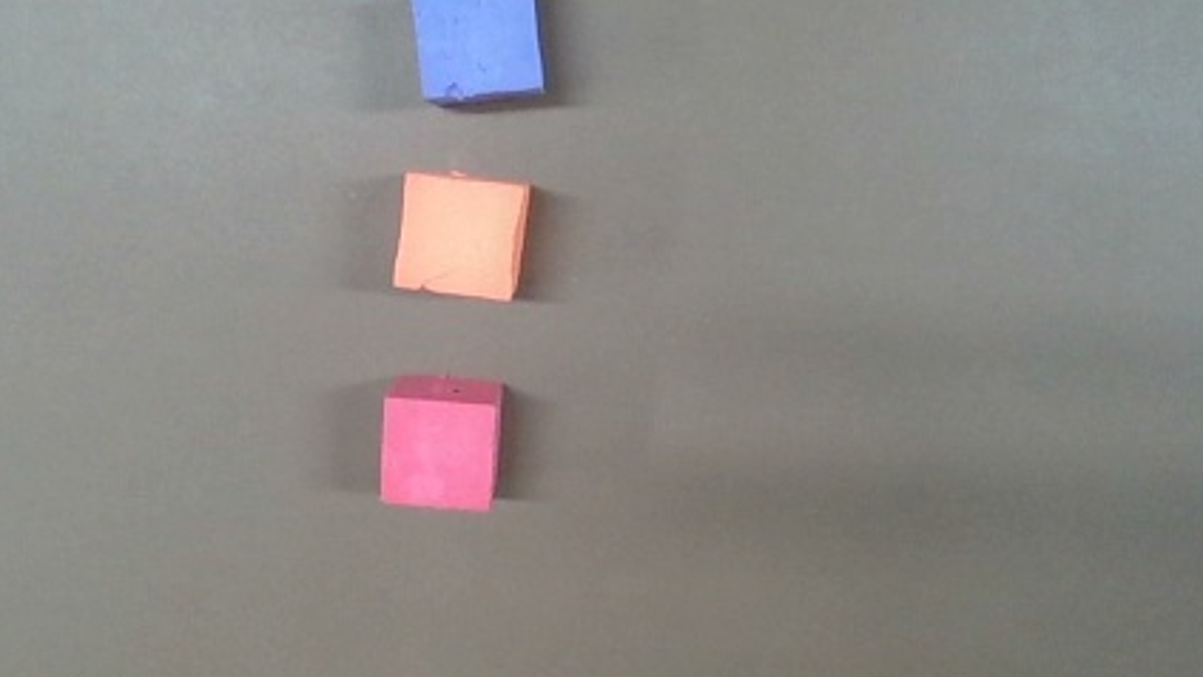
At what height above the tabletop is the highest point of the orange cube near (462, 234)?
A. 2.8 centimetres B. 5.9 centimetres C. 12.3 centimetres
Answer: B. 5.9 centimetres
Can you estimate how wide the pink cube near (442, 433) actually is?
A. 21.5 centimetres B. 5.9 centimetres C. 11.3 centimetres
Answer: B. 5.9 centimetres
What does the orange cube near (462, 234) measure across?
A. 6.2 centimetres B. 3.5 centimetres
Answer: A. 6.2 centimetres
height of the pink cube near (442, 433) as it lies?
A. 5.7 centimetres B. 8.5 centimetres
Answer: A. 5.7 centimetres
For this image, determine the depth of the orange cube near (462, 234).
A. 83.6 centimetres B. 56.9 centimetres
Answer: B. 56.9 centimetres
